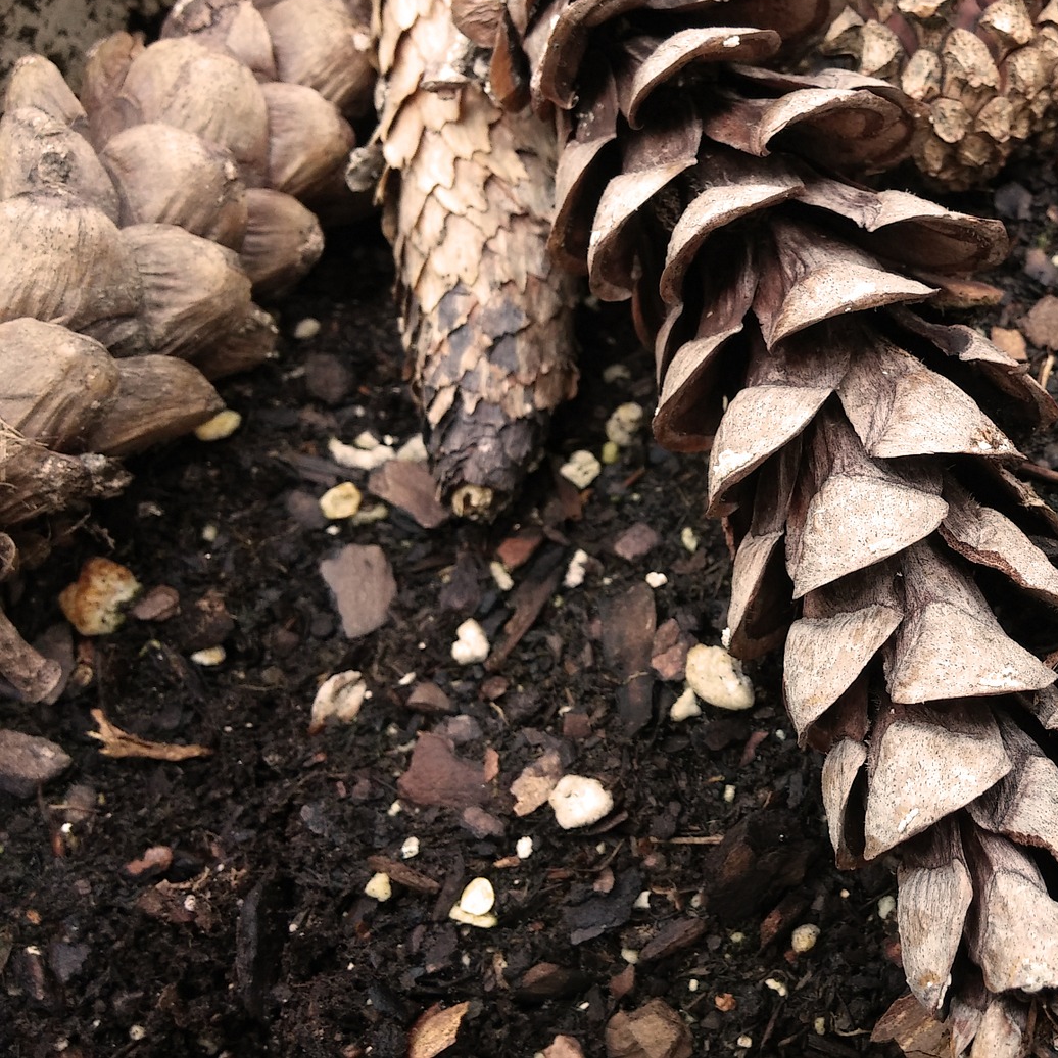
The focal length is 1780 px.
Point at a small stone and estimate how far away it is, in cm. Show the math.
Location: (98, 597)
Edges: (75, 628), (123, 567)
Span in pixels = sqrt((123 - 75)^2 + (628 - 567)^2) = 78 px
Physical span: about 1.1 cm
Distance = focal length * physical span / span in pixels = 1780 * 1.1 / 78 = 25.1 cm
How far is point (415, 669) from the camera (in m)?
0.24
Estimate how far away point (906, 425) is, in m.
0.20
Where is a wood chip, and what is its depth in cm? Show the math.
Location: (138, 744)
Edges: (87, 731), (206, 755)
Span in pixels = sqrt((206 - 87)^2 + (755 - 731)^2) = 121 px
Physical span: about 1.6 cm
Distance = focal length * physical span / span in pixels = 1780 * 1.6 / 121 = 23.5 cm
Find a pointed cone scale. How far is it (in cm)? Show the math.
Location: (932, 911)
Edges: (927, 1009), (938, 824)
Span in pixels = sqrt((938 - 927)^2 + (1009 - 824)^2) = 185 px
Physical span: about 1.9 cm
Distance = focal length * physical span / span in pixels = 1780 * 1.9 / 185 = 18.3 cm
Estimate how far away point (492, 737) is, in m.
0.24
